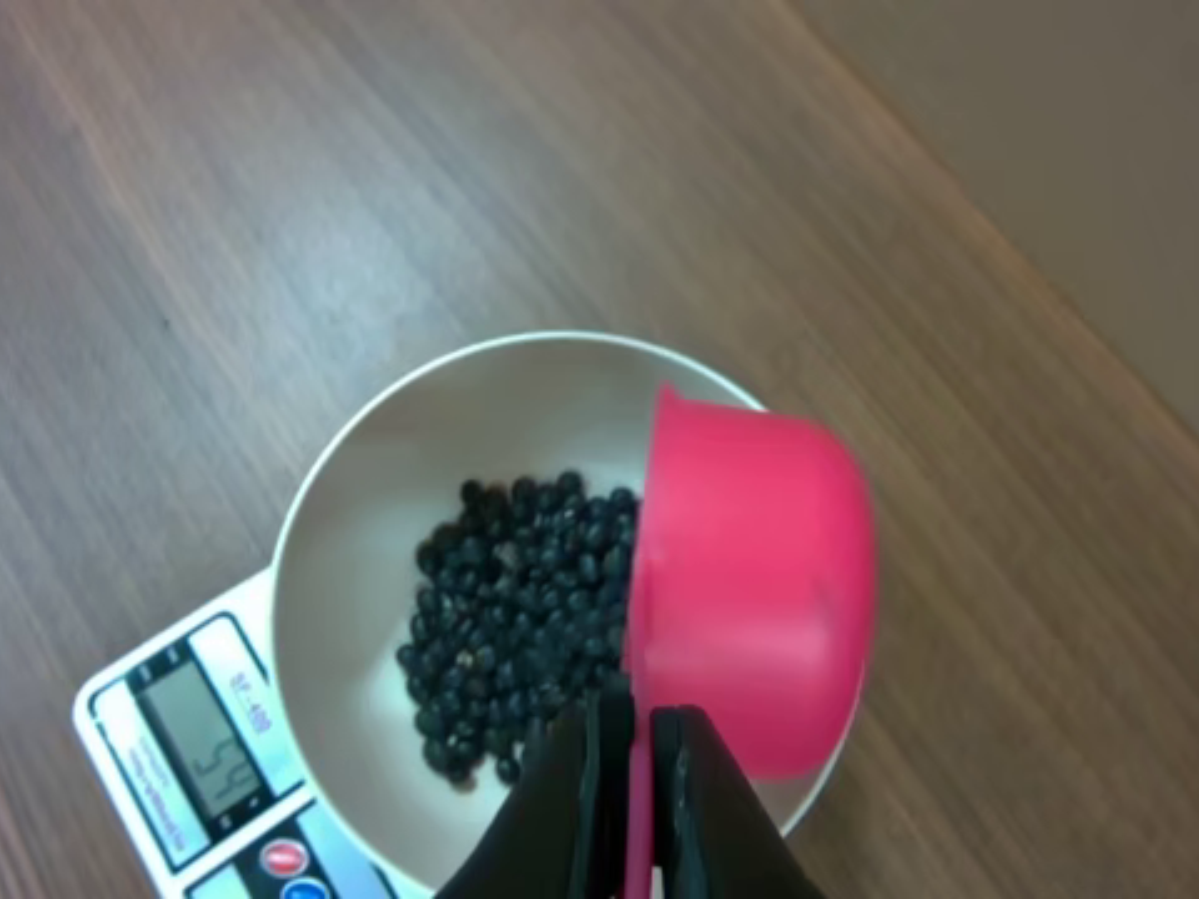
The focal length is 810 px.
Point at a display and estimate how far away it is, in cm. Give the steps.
Location: (213, 765)
Edges: (165, 677), (236, 803)
Apparent size = √((236 − 165)² + (803 − 677)²) = 145 px
Real size ≈ 5.1 cm
Distance from the camera = focal length × real size ÷ apparent size = 810 × 5.1 ÷ 145 = 28.5 cm
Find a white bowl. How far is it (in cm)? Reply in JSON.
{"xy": [530, 403], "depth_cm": 27.9}
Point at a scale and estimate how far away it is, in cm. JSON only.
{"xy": [236, 835], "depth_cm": 26.8}
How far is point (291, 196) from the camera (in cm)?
38.2
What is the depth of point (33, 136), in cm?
37.3
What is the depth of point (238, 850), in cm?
26.7
